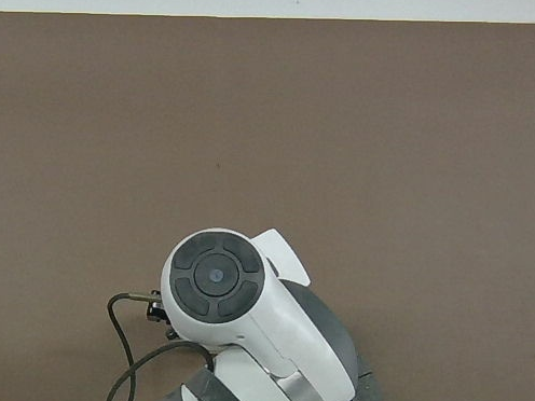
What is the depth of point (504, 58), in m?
0.93
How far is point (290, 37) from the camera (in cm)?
92.9
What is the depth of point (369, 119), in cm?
91.7
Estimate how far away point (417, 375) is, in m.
0.87
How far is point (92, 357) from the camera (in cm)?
87.0
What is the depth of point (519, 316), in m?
0.89
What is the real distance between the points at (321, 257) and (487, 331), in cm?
21.6
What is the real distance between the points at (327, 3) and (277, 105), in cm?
15.0
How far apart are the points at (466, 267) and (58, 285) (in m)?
0.49
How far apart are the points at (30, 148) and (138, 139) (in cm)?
13.2
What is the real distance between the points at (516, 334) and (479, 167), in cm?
20.8
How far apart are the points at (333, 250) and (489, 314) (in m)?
0.20
